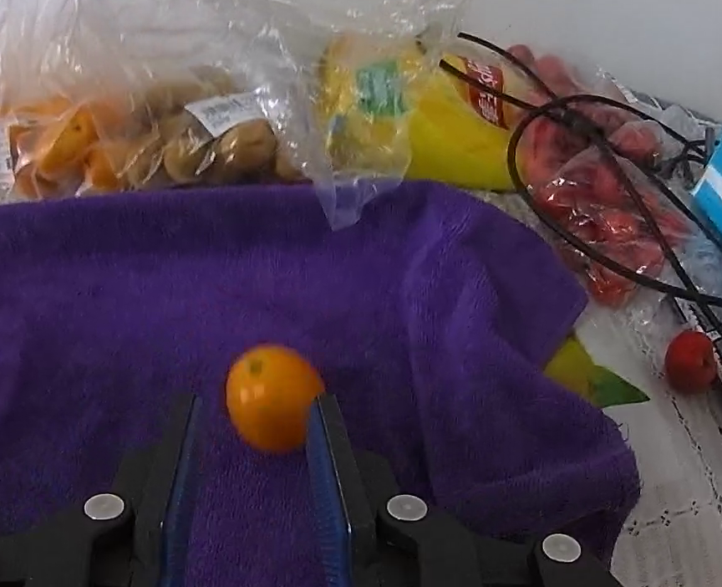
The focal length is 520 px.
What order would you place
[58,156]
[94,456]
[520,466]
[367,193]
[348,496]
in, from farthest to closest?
[58,156] > [367,193] > [94,456] > [520,466] > [348,496]

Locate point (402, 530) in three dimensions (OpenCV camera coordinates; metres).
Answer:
(0.008, 0.036, 0.074)

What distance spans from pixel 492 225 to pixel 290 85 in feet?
0.31

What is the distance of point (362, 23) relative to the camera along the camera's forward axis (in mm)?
186

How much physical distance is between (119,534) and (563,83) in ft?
1.06

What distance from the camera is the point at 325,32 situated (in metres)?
0.19

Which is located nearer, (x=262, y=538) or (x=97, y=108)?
(x=262, y=538)

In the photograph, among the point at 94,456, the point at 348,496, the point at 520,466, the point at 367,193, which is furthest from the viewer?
the point at 367,193

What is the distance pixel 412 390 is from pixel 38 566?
145 mm

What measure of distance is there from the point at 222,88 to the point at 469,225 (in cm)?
16.6

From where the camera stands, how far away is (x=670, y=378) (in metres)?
0.19

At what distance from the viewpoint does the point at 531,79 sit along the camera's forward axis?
29.6 centimetres

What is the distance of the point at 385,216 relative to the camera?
21.3 cm

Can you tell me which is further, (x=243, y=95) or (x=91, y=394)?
(x=243, y=95)

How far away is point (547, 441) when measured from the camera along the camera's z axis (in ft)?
0.45

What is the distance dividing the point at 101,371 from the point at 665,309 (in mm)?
250

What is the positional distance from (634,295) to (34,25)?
0.31 metres

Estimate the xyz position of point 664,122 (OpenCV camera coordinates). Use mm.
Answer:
(206, -107, 284)

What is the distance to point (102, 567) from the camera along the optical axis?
0.06 m

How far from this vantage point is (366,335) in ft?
0.66

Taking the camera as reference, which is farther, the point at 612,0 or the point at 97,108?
the point at 612,0

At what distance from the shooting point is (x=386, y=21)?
0.18 metres

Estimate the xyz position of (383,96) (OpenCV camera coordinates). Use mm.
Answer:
(15, -100, 250)
